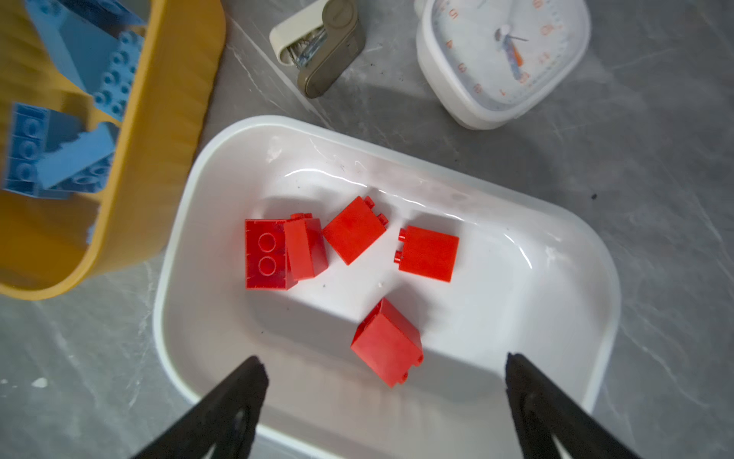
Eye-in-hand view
Q1. Is the gap between the camera and point (86,361) smaller than 10 centimeters?
A1. No.

Q2. For the white tub seen at (556,222) and the small beige stapler-like gadget seen at (321,51), whose distance to the camera is larger?
A2. The small beige stapler-like gadget.

Q3. the depth at the white square clock seen at (505,59)? Measure in cm.
A3. 16 centimeters.

